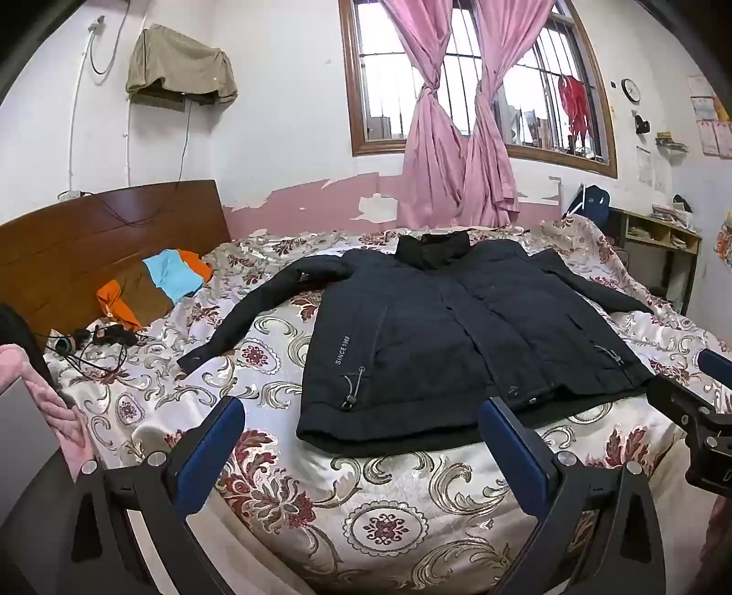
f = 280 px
[request] Are the camera and the point at x=293, y=103 separated by more than 60 cm? Yes or no?
[reply] yes
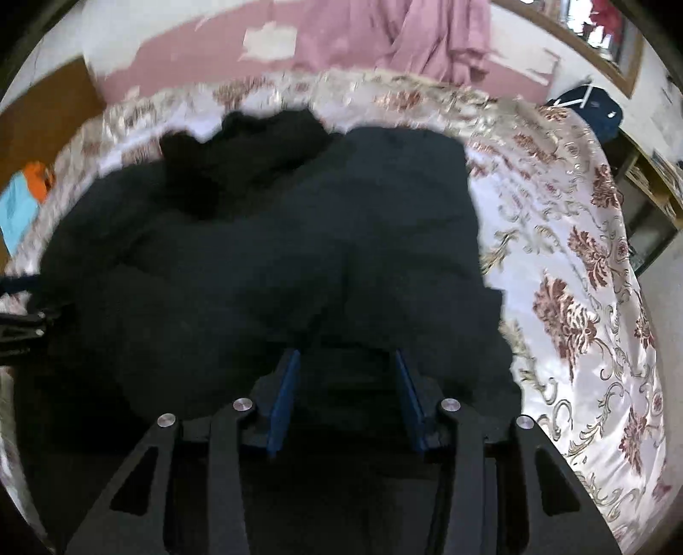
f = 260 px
[request] Are the camera and the point at x=467, y=479 separated by more than 8 cm? Yes or no?
[reply] no
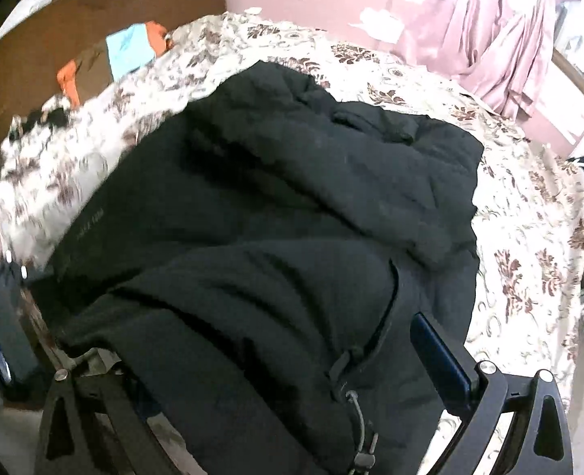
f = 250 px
[request] Are the camera and the point at x=475, y=231 separated by more than 24 cm? Yes or no?
[reply] yes
